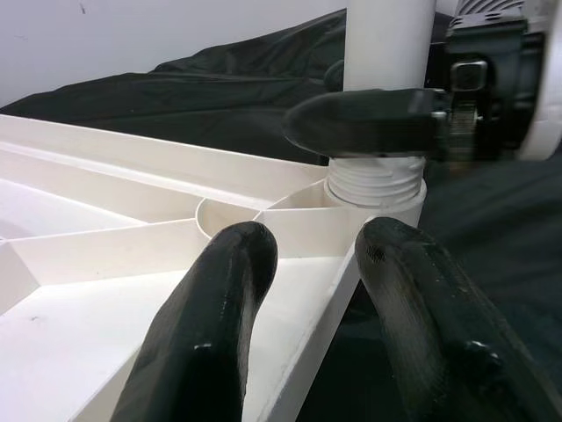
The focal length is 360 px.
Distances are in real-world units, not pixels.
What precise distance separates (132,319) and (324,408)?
9.9 cm

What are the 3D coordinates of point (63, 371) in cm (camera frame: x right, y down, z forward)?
(-9.3, 6.8, 15.0)

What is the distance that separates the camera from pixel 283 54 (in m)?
0.580

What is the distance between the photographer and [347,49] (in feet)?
0.510

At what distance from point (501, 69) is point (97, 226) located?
0.779ft

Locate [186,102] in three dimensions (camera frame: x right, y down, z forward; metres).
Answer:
(-0.124, -0.135, 0.452)

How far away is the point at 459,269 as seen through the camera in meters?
0.070

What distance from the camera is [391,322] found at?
0.079 meters

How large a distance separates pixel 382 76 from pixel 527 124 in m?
0.058

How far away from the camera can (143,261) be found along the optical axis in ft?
0.637

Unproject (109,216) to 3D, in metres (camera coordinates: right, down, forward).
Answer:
(-0.120, 0.005, 0.245)

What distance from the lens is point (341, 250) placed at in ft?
0.636

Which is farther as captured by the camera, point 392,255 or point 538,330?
point 538,330

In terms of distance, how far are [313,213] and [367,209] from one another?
28mm

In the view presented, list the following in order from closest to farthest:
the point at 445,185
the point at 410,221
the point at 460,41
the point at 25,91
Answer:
the point at 460,41
the point at 410,221
the point at 445,185
the point at 25,91

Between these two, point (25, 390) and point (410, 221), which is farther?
point (410, 221)

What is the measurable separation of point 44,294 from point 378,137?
0.615 feet

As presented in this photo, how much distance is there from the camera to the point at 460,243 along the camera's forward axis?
8.12 inches

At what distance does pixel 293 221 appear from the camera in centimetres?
19.0

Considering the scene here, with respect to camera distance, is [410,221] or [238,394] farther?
[410,221]

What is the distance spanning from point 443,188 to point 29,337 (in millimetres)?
258

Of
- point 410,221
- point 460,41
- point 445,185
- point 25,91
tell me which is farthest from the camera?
point 25,91

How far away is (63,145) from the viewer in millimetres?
319
